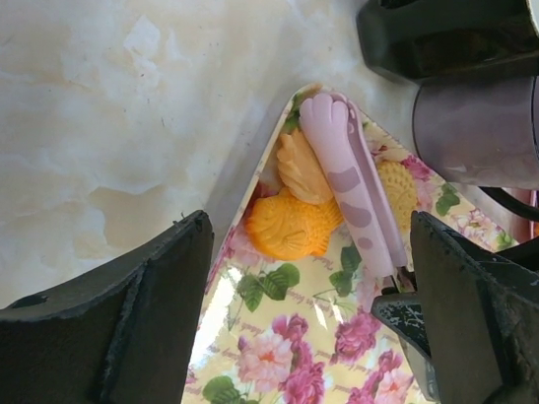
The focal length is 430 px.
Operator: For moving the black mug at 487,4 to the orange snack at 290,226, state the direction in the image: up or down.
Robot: down
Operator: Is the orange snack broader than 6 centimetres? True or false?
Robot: false
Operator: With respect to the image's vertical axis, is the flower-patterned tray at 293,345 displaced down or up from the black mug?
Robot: down
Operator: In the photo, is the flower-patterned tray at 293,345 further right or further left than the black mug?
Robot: left
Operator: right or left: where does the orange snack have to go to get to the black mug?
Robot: right
